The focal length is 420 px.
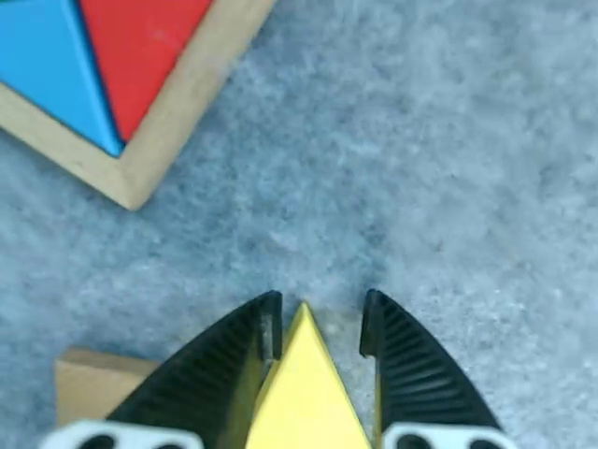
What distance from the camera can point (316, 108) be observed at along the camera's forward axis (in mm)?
102

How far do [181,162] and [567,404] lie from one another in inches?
5.44

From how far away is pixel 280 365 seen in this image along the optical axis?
122 mm

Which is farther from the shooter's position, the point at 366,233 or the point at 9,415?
the point at 9,415

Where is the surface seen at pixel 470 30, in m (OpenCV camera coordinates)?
(0.036, -0.044, 0.095)

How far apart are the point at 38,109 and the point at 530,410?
16.1cm

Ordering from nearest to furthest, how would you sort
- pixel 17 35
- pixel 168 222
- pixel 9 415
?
pixel 17 35 < pixel 168 222 < pixel 9 415

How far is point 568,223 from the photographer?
0.368 feet

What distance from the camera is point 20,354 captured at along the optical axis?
12.9 centimetres

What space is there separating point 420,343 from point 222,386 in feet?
0.148

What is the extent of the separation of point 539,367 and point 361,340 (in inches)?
2.32

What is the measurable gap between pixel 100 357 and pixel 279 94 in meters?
0.090

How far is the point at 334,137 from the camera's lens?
0.104 m

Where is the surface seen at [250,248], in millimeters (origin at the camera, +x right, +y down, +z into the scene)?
(-16, 6, 116)

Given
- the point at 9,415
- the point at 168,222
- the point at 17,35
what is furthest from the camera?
the point at 9,415

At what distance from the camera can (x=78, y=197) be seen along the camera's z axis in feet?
0.364

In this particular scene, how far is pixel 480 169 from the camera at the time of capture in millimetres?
107

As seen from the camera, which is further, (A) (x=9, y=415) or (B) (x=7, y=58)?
(A) (x=9, y=415)

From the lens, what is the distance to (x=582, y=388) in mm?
131

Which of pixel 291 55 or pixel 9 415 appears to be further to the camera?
pixel 9 415

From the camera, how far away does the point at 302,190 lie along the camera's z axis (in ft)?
0.359

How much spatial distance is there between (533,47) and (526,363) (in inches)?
3.53

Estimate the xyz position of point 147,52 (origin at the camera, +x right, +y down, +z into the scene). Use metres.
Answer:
(-0.035, -0.037, 0.090)
